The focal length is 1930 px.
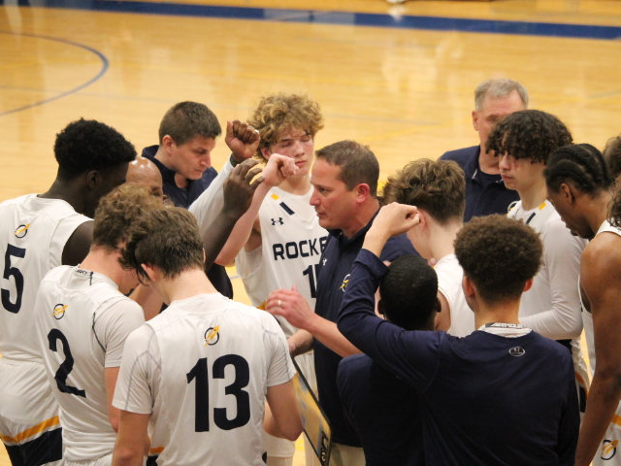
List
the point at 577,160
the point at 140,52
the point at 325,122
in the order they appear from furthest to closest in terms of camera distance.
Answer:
the point at 140,52 > the point at 325,122 > the point at 577,160

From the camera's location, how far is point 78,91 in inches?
1294

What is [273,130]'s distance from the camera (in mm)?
10861

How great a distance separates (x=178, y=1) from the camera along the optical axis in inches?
2106

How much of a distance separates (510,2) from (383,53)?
14.7 metres

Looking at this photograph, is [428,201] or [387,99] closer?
[428,201]

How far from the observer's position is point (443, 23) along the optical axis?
150ft

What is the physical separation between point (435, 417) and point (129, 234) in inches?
61.0

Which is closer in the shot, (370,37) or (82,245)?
(82,245)

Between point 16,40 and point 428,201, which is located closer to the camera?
point 428,201

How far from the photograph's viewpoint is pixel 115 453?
271 inches

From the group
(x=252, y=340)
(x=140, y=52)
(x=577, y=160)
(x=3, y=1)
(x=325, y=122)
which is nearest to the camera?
(x=252, y=340)

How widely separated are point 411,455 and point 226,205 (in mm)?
2761

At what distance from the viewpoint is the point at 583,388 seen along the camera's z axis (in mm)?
9373

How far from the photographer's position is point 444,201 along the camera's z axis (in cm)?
818

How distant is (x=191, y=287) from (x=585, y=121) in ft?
67.6

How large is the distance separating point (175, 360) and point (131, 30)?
125 ft

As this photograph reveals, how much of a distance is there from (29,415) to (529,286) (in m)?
3.09

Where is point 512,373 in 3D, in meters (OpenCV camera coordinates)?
(0.64, 0.45, 6.14)

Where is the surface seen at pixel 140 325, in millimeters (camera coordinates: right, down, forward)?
(-671, 365, 7626)

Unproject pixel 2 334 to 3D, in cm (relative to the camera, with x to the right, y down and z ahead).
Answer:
(-145, 48, 910)

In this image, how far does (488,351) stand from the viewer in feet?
20.2

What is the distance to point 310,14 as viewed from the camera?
4997cm
